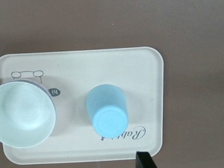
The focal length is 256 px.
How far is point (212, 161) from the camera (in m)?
0.505
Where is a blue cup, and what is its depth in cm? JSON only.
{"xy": [108, 111], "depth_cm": 39.2}
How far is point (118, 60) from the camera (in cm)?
46.1
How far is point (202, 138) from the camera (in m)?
0.495
